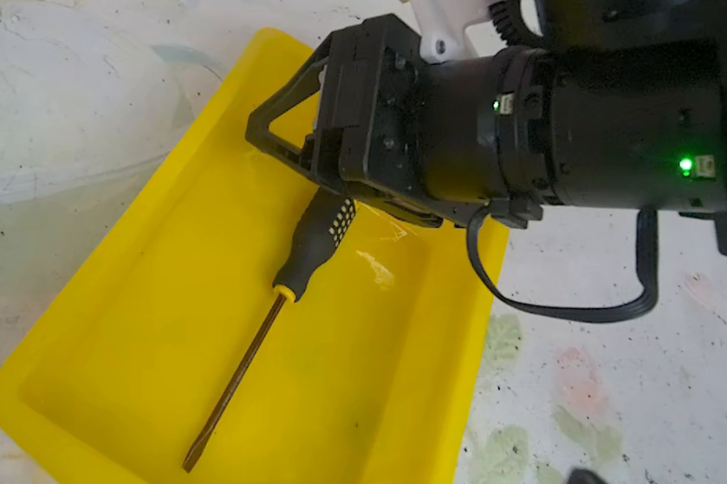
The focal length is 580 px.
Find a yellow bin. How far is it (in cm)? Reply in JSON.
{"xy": [327, 467], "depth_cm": 29.3}
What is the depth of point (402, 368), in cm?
32.6
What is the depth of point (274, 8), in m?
0.46
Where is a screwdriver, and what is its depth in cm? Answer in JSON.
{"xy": [286, 287], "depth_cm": 32.2}
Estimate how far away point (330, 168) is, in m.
0.25
